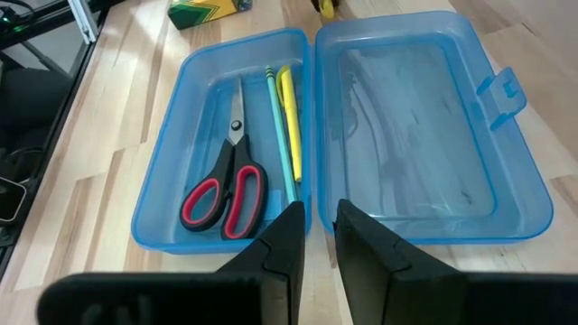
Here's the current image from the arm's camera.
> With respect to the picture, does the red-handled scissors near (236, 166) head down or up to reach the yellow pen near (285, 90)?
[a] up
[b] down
a
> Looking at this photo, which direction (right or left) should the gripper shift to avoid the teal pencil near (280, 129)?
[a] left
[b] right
b
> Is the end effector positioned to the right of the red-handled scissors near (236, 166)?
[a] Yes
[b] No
a
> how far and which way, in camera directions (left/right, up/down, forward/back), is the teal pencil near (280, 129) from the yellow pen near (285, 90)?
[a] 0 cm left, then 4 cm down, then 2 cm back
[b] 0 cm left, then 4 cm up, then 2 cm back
a
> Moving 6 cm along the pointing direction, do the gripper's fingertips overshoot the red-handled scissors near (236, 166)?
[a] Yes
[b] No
b
